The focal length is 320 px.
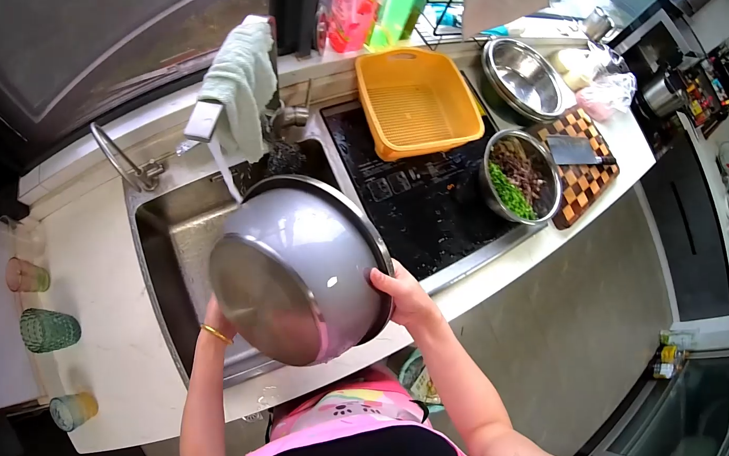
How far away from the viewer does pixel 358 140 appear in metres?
0.701

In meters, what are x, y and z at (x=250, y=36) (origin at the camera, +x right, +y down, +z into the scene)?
(-0.133, -0.217, 0.306)

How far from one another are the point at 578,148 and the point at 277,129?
824mm

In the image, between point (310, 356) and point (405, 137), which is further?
point (405, 137)

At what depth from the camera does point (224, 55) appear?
0.291 metres

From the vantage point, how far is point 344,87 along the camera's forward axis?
2.271 feet

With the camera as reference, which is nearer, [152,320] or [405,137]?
[152,320]

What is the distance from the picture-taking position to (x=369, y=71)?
68.2cm

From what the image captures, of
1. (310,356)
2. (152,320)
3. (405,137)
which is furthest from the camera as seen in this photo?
(405,137)

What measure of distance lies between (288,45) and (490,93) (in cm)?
55.5

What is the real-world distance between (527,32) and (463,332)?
123.7cm

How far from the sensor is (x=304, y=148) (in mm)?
682

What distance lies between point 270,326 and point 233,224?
5.30 inches

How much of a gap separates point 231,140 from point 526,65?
80.9cm

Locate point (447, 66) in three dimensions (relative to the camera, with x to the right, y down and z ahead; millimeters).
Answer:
(194, -373, 667)

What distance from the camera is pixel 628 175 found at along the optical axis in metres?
0.835

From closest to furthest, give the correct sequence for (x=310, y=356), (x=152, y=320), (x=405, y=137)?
1. (x=310, y=356)
2. (x=152, y=320)
3. (x=405, y=137)

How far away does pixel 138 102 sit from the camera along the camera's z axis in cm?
49.3

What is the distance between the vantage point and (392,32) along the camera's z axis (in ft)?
2.056

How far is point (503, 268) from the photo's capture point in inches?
27.82

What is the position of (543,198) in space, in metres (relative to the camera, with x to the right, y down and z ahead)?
(0.457, -0.070, 0.729)

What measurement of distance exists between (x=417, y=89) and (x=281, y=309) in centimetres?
62.2
